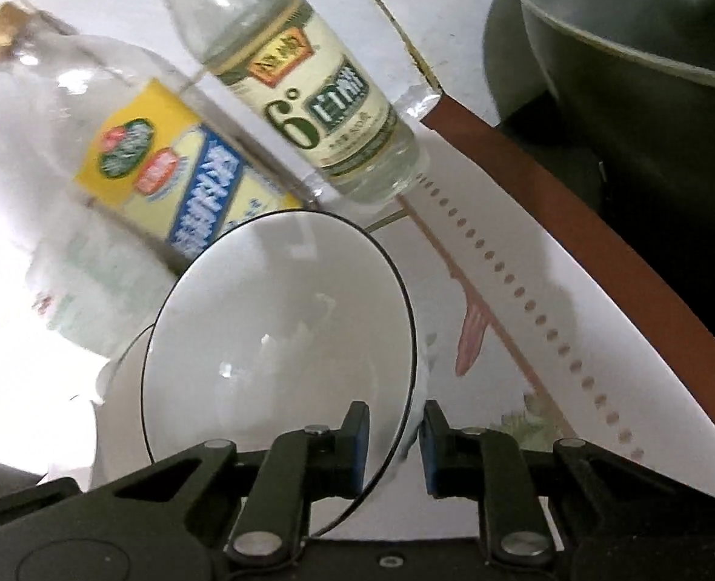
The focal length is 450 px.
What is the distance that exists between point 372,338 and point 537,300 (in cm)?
8.9

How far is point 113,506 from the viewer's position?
0.060 metres

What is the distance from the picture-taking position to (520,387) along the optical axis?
187 millimetres

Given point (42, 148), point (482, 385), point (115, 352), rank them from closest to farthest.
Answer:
1. point (482, 385)
2. point (42, 148)
3. point (115, 352)

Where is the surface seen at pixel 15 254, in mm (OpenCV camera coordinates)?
(-266, -31, 274)

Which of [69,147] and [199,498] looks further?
[69,147]

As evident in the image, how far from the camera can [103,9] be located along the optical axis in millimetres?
196

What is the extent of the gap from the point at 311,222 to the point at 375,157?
0.124 m

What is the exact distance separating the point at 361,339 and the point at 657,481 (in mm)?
117

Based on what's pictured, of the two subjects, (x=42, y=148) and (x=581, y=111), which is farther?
(x=42, y=148)

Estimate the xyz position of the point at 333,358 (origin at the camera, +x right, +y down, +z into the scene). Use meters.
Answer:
(-0.009, 0.026, 0.175)

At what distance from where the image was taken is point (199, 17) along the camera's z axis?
7.62 inches

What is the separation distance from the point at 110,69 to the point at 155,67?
0.027 m

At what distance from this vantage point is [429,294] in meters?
0.239

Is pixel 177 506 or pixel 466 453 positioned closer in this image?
pixel 177 506

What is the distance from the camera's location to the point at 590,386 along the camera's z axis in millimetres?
168

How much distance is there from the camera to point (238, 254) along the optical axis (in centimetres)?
16.9

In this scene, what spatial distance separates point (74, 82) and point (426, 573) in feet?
0.837

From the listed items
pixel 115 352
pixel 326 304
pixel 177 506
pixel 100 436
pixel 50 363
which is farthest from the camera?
pixel 50 363

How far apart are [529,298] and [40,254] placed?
318 millimetres

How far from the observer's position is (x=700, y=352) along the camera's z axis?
0.467ft

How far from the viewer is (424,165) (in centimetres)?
28.5

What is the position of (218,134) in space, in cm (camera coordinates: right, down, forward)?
(-7.8, -8.6, 23.2)
